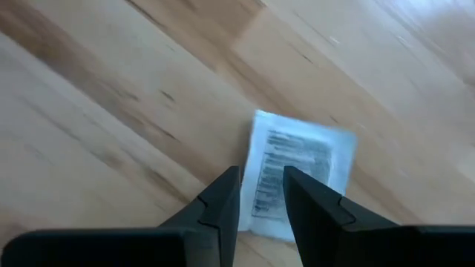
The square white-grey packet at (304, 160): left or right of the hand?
Right.
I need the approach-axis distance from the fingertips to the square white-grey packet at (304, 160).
0.9 cm.
